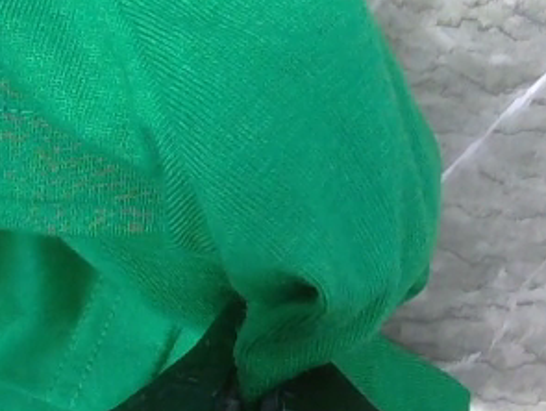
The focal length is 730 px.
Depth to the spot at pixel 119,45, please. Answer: 9.6 cm
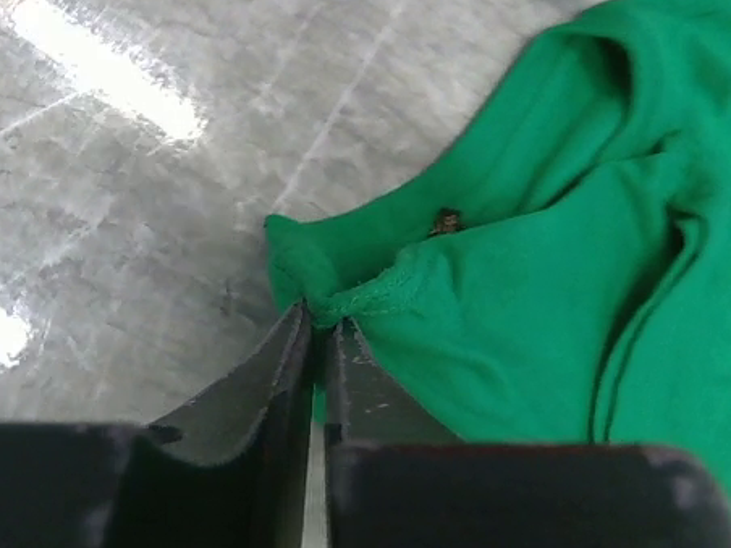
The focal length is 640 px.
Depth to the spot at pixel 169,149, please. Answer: 18.4 cm
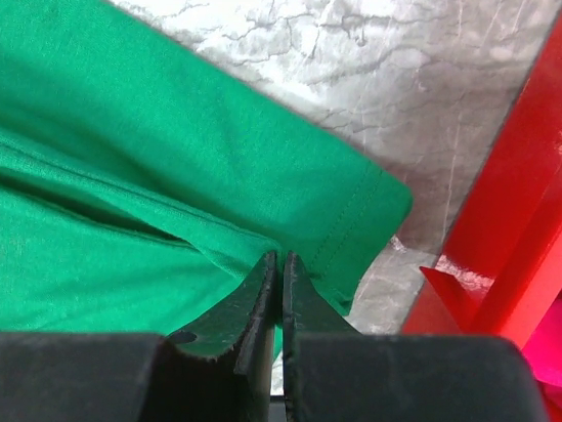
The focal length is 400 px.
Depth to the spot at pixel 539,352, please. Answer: 18.0 cm
